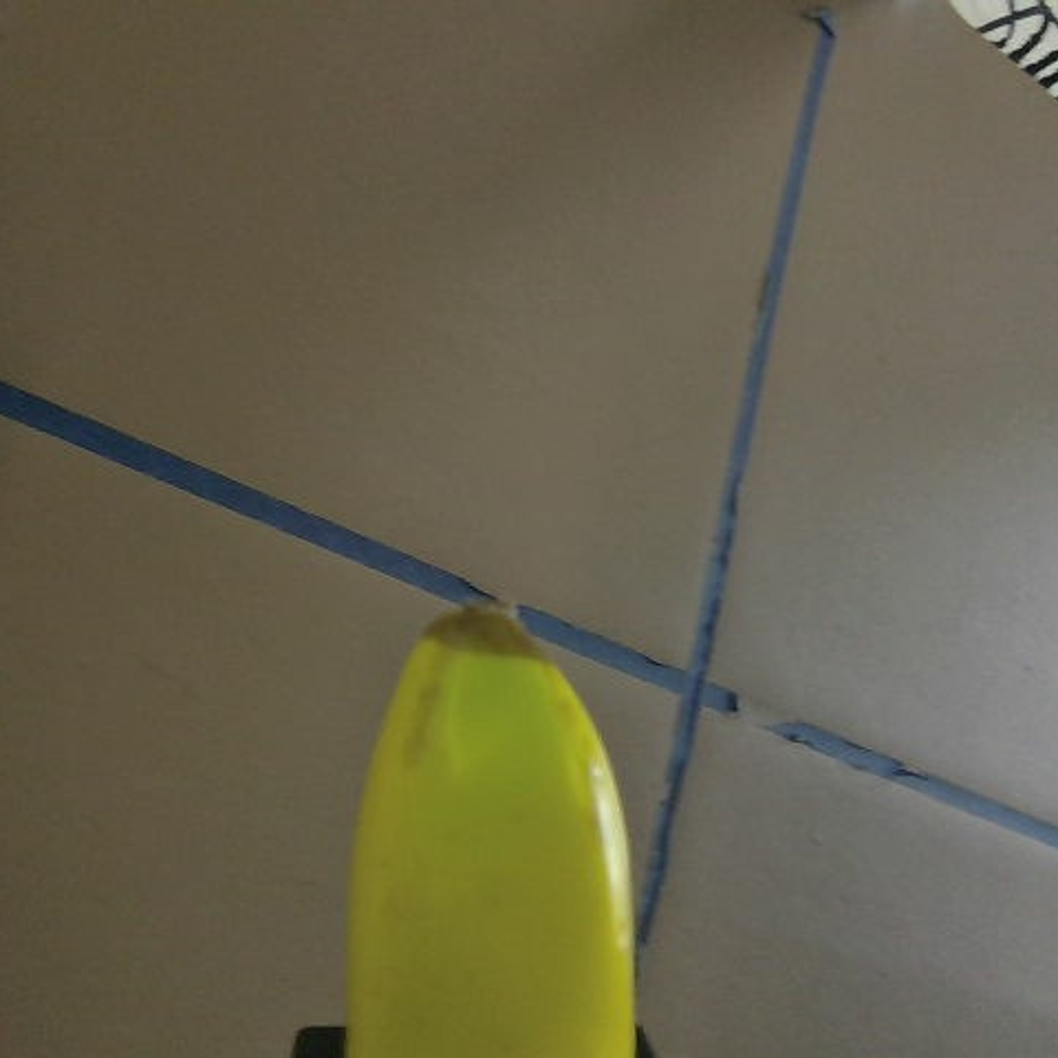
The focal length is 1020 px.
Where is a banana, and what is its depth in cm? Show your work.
Pixel: (490, 882)
Edges: (358, 832), (624, 832)
Apparent size = 624 - 358 = 266 px
Real size ~ 3.6 cm
Distance from the camera = focal length * real size / apparent size = 1020 * 3.6 / 266 = 13.8 cm
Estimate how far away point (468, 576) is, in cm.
38.4
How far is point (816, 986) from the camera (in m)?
0.437
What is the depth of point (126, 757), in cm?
32.6
